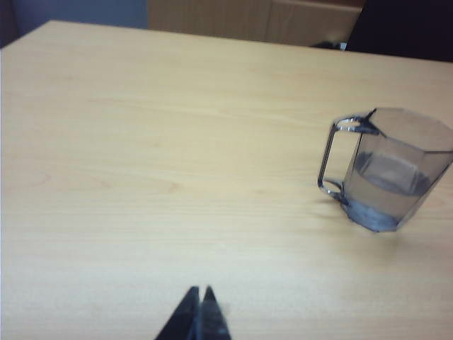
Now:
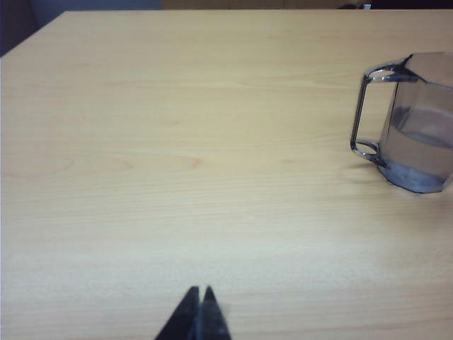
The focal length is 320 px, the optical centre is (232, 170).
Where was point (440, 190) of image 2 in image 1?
[395, 230]
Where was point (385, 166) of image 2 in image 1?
[347, 204]
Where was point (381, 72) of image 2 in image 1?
[348, 123]
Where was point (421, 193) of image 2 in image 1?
[378, 232]
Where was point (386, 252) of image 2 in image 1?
[343, 285]
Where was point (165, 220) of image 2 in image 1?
[139, 243]
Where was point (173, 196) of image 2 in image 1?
[148, 219]
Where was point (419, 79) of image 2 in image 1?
[380, 133]
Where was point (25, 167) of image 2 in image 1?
[0, 179]
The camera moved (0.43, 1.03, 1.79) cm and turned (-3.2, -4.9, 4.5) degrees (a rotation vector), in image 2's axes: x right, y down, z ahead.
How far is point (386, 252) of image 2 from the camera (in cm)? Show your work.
In image 1: (343, 285)
Lens distortion: small
With the camera's turn undone = (343, 285) rotated by (3.2, 4.9, -4.5) degrees = (381, 259)
Shift in y = 259 - 252 = 7 px, too small to triangulate
Depth ~ 24.6 cm
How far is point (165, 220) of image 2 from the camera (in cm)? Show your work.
In image 1: (139, 243)
Lens distortion: small
With the camera's turn undone = (139, 243) rotated by (3.2, 4.9, -4.5) degrees = (174, 229)
Shift in x = 174 - 165 = 9 px, too small to triangulate
Depth ~ 27.1 cm
